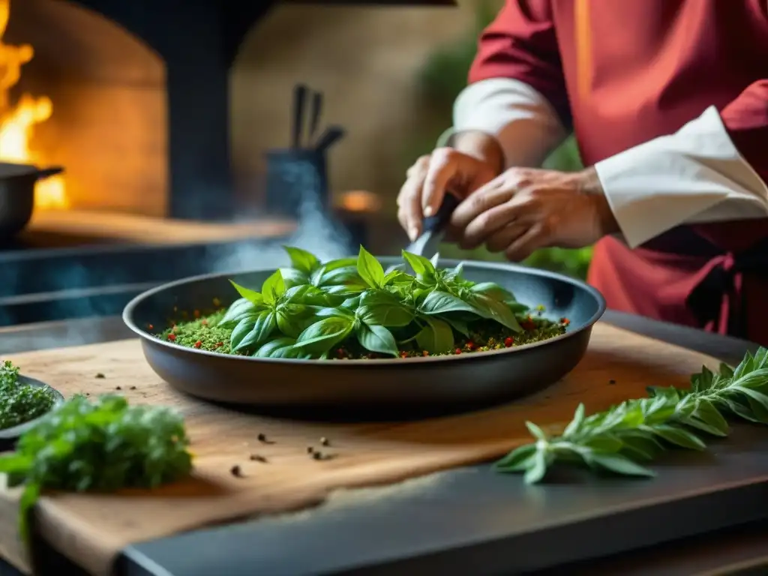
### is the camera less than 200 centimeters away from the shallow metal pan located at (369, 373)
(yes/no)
yes

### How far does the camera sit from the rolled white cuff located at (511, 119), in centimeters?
149.8

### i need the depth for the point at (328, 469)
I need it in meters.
0.958

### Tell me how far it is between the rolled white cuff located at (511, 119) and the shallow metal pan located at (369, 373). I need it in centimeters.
56.4

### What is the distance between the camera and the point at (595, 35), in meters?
1.431

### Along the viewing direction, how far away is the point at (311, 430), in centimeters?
102.3

